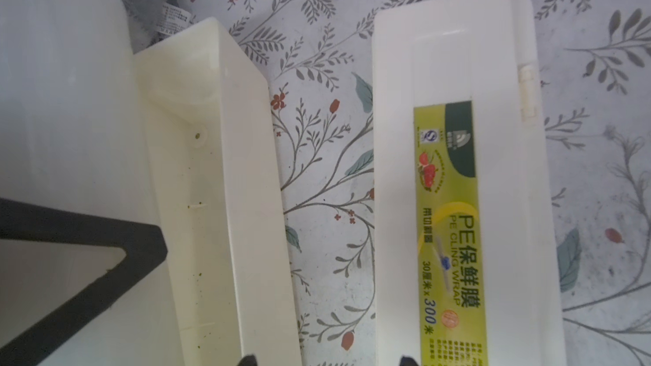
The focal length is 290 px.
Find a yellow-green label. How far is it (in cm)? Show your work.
Position in the image: (452, 299)
Endpoints: (419, 283), (482, 279)
Size in pixels = sqrt((482 - 419)**2 + (283 - 279)**2) = 63 px
True size ~ 3.0 cm
Depth = focal length * true size / size in pixels = 290 * 3.0 / 63 = 13.8 cm
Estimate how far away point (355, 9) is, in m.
0.225
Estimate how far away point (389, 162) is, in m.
0.165
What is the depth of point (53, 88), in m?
0.113
